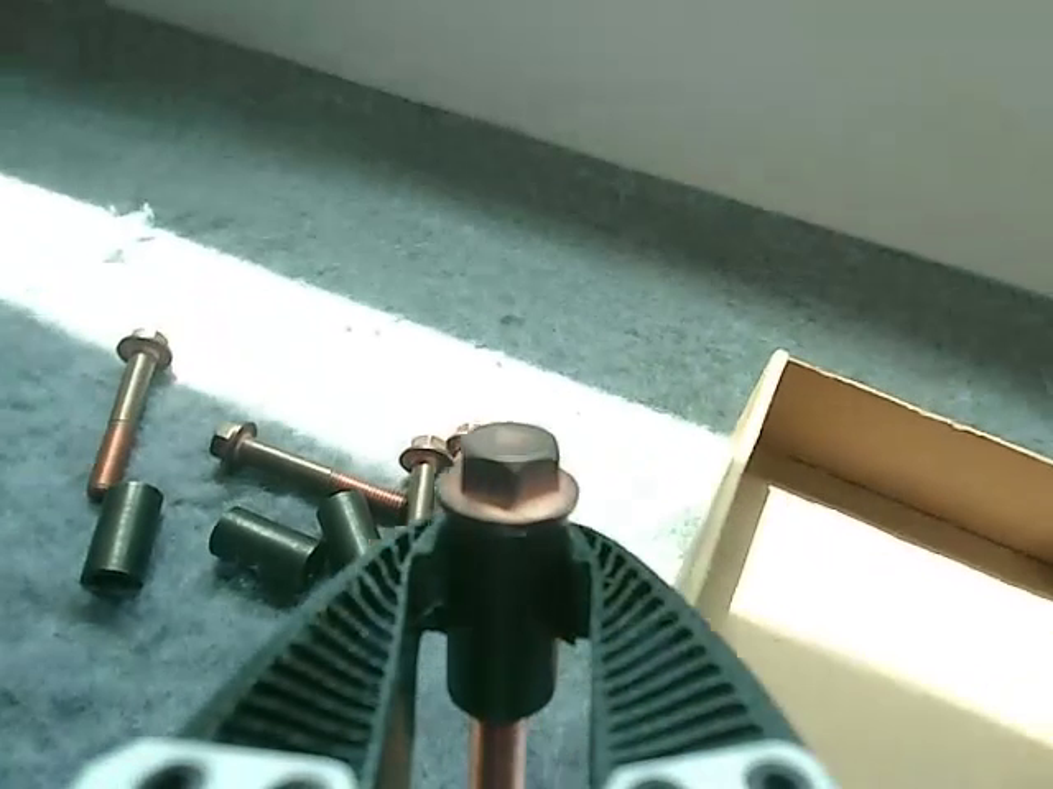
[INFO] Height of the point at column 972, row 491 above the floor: 2.3 cm
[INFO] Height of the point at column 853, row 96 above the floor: 7.8 cm
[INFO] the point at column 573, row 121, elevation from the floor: 1.8 cm
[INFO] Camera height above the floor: 23.4 cm
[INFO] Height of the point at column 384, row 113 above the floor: 0.0 cm
